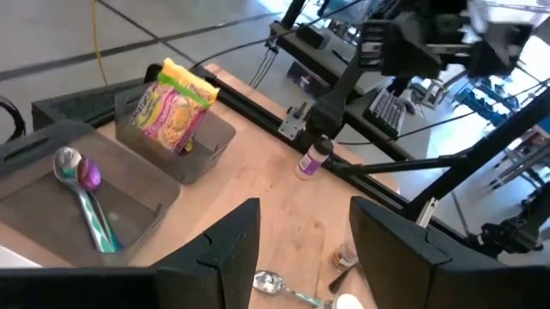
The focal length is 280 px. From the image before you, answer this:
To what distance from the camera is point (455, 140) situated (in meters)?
3.752

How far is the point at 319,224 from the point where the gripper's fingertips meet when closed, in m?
0.523

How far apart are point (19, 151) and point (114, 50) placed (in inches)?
87.81

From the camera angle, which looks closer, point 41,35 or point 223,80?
point 223,80

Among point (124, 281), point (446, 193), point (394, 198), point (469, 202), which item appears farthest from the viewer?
point (469, 202)

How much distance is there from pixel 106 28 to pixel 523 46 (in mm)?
2852

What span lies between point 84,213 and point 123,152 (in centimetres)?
14.8

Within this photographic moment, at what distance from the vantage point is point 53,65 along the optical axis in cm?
175.1

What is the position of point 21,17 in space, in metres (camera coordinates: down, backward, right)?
(-0.978, -1.932, -1.791)

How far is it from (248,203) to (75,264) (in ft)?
1.180

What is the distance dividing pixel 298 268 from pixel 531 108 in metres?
0.590

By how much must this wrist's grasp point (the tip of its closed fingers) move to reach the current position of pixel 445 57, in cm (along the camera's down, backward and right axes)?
(-13.4, -21.0, 18.5)

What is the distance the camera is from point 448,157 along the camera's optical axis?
0.682 m

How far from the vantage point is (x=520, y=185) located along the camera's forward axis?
15.438ft

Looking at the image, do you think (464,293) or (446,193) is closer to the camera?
(464,293)

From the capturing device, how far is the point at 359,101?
43.03 inches

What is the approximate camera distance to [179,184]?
0.508 m

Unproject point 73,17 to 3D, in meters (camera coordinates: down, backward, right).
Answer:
(-1.134, -2.229, -1.651)

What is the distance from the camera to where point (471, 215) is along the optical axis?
3081 millimetres

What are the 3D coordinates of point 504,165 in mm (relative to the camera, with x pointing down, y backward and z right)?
(125, -4337, 3576)

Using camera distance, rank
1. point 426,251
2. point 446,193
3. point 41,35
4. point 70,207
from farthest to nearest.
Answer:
point 41,35 > point 446,193 > point 70,207 > point 426,251

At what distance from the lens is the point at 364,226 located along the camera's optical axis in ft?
0.297

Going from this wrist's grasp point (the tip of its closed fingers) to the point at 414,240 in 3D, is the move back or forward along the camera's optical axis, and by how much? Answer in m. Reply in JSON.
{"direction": "back", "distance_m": 0.042}

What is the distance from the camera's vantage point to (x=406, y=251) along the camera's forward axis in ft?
0.219

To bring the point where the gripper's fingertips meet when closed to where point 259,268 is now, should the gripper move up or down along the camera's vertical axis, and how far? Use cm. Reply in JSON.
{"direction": "down", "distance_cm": 16.6}

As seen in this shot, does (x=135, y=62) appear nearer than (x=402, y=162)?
No

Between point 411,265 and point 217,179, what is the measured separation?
519 mm
